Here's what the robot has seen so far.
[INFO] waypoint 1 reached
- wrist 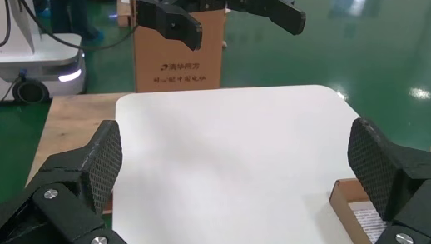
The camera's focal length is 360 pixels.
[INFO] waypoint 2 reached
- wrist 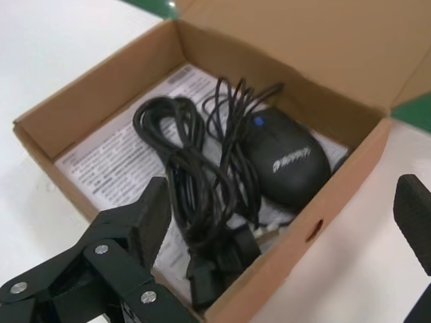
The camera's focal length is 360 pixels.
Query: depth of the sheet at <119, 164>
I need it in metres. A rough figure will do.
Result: 0.3 metres.
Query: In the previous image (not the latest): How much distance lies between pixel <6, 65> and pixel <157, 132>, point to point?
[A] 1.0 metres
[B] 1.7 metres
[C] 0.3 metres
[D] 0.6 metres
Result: [B] 1.7 metres
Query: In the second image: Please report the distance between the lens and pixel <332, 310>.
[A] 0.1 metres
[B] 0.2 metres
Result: [B] 0.2 metres
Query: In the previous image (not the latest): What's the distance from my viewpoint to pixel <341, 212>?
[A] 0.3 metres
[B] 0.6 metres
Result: [B] 0.6 metres
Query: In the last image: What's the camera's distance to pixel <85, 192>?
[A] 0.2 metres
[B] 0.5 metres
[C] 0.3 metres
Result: [C] 0.3 metres
